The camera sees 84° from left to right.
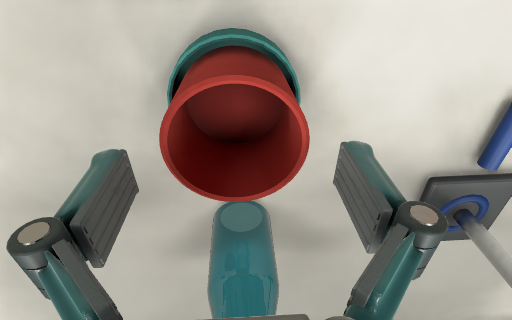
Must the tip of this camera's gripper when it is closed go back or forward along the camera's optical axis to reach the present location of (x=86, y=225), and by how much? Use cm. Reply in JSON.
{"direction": "back", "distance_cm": 4.2}

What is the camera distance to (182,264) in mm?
323

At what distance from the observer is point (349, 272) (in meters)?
0.35

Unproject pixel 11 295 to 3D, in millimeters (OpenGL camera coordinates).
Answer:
(-289, -160, -337)

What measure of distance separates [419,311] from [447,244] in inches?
6.24

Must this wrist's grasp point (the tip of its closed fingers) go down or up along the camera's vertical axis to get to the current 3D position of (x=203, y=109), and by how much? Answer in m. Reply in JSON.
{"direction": "up", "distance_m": 0.039}

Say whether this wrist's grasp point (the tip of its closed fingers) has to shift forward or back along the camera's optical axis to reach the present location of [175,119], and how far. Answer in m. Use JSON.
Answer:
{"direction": "forward", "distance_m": 0.029}

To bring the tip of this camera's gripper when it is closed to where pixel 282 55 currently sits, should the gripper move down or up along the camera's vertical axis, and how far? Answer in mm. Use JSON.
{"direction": "up", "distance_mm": 67}

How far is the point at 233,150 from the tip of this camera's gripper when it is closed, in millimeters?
79

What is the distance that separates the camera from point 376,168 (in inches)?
4.47

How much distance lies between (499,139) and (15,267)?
482 mm

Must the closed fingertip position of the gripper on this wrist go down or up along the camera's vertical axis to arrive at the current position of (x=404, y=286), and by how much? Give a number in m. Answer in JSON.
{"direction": "down", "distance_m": 0.033}

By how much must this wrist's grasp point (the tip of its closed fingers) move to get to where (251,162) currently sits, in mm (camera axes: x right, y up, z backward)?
(6, 1, -64)

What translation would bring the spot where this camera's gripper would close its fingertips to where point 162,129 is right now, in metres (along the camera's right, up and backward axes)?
(-0.038, 0.018, -0.008)

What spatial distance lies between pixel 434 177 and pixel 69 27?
0.31m

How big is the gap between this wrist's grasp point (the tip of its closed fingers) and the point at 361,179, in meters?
0.06

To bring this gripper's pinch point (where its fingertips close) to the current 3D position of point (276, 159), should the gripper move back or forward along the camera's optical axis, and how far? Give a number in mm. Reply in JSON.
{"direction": "forward", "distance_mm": 51}

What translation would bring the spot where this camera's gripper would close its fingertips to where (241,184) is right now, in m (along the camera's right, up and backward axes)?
(0.000, -0.013, -0.048)

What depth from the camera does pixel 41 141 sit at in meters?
0.22

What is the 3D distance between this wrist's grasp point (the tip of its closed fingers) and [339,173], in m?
0.05
